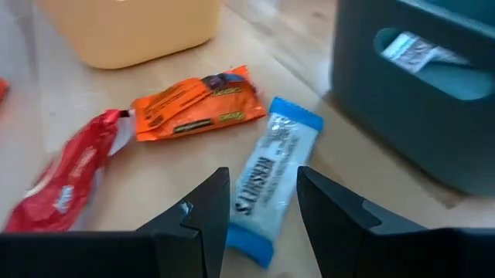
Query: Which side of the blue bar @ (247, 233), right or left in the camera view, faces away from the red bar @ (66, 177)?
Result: right
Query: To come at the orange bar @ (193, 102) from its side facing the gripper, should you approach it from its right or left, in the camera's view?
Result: right
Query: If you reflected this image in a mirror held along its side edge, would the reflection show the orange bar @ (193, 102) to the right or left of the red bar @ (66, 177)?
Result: left
